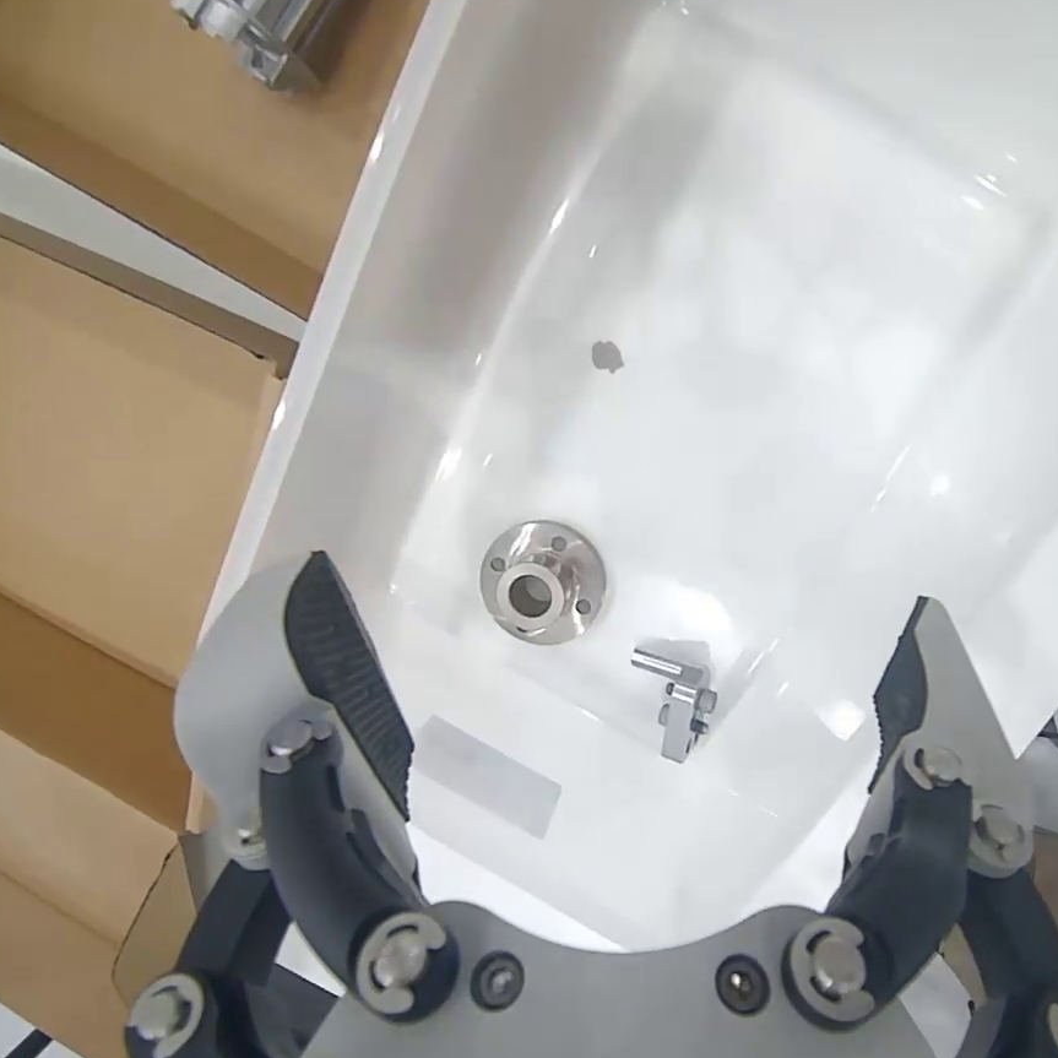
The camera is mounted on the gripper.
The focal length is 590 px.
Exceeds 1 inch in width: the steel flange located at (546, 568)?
yes
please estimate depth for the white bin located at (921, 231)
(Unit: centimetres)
20.5 centimetres
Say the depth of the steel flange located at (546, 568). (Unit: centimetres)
25.1 centimetres
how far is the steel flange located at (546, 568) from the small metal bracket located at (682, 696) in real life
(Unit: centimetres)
8.0 centimetres
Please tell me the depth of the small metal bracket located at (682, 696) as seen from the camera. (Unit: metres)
0.251 metres
